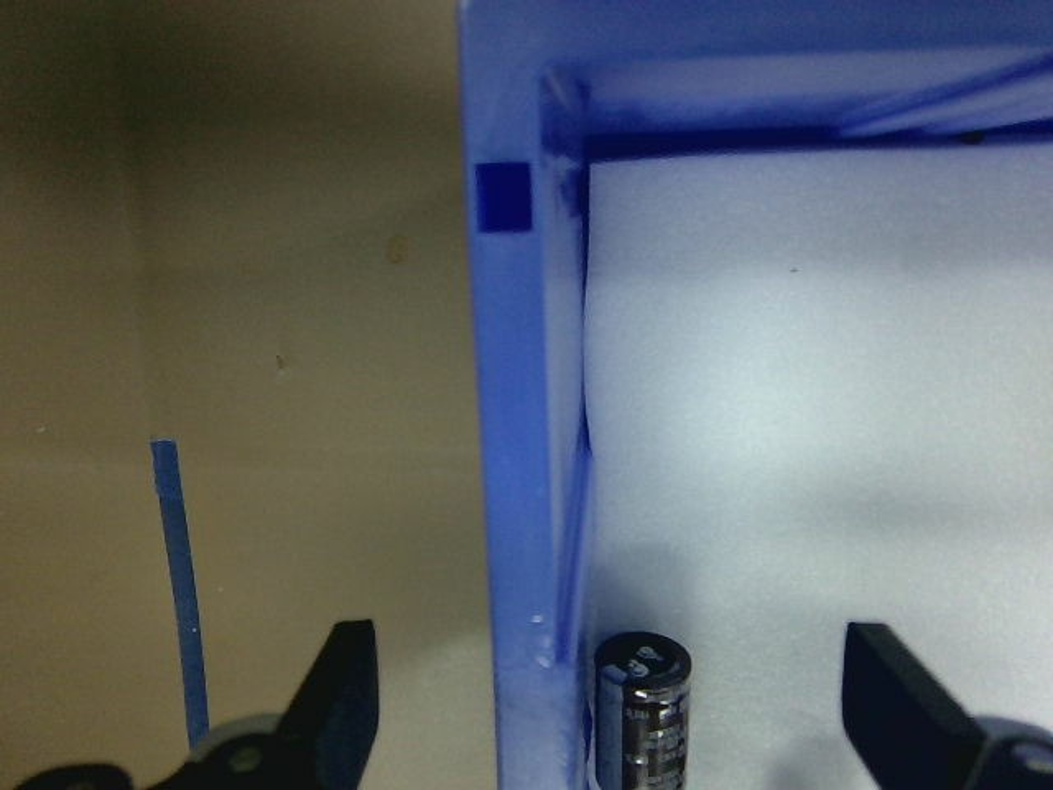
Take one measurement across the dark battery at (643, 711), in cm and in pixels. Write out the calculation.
Real size ~ 2.9 cm
Edge pixels: (593, 709), (687, 713)
Size in the image = sqrt((687 - 593)**2 + (713 - 709)**2) = 94 px
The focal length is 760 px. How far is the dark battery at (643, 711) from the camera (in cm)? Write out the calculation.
Distance from the camera = focal length * real size / size in the image = 760 * 2.9 / 94 = 23.4 cm
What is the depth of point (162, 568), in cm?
29.4
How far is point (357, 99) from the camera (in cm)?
24.5
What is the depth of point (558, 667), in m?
0.138
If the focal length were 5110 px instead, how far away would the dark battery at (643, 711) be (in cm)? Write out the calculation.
Distance from the camera = focal length * real size / size in the image = 5110 * 2.9 / 94 = 157.6 cm
